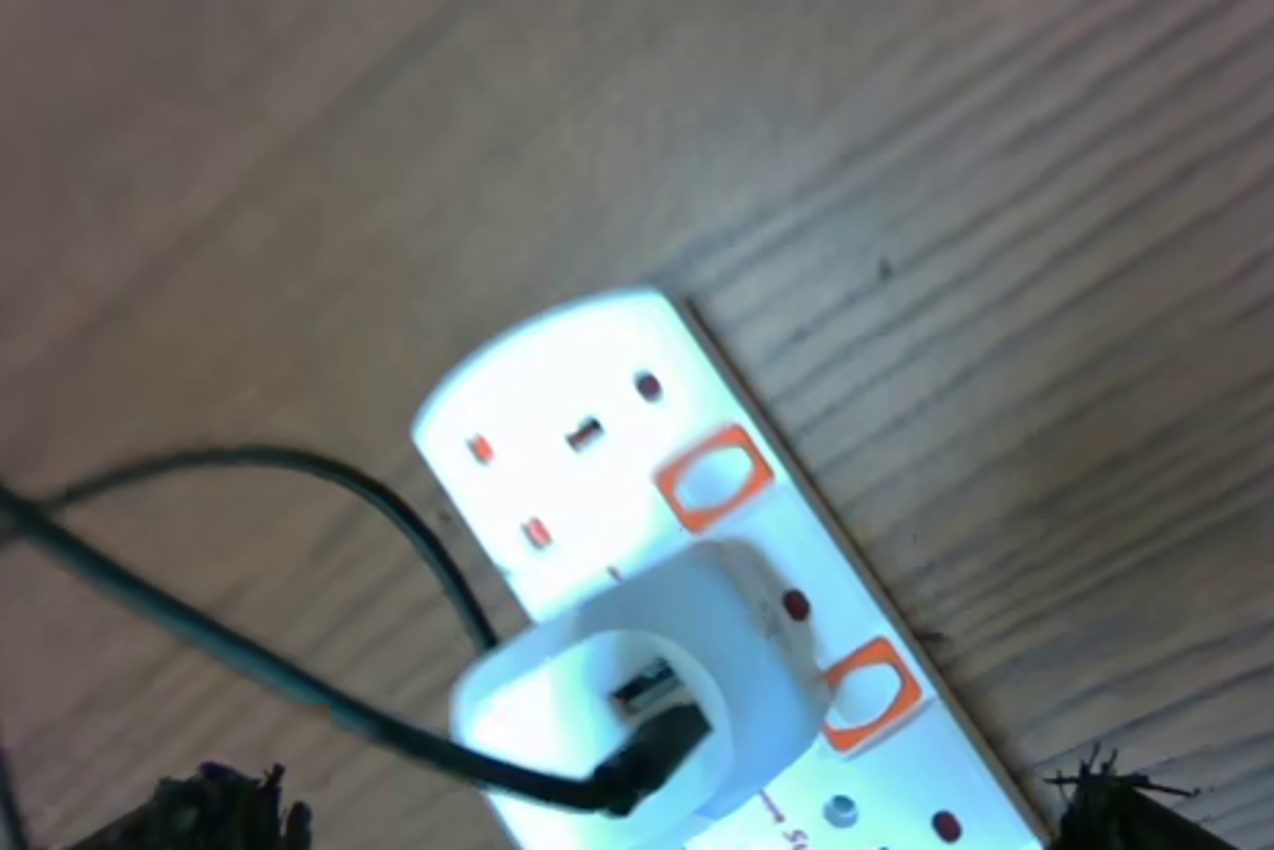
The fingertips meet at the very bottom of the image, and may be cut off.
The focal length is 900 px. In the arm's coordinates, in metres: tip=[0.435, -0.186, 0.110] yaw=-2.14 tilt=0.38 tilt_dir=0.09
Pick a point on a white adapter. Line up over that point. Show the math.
White adapter: pixel (678, 636)
Going straight down, the gripper lands at: (763, 646)
Gap right in the picture ~ -0.015 m
Gap up in the picture ~ 0.001 m
Picture right, in the arm's axes = (cos(yaw), sin(yaw)) = (cos(-2.14), sin(-2.14)) = (-0.539, -0.842)
Picture up, in the arm's axes = (-sin(yaw), cos(yaw)) = (0.842, -0.539)
Move = gap right * picture right + gap up * picture up = -0.015 * (-0.539, -0.842) + 0.001 * (0.842, -0.539) = (0.009, 0.012) m
Goal = tip + move = (0.435, -0.186) + (0.009, 0.012) = (0.444, -0.174) m
Distance to move = sqrt(0.009**2 + 0.012**2) = 0.015 m
Lined up to begin with (within 0.02 m)? 0.015 < 0.02, so yes
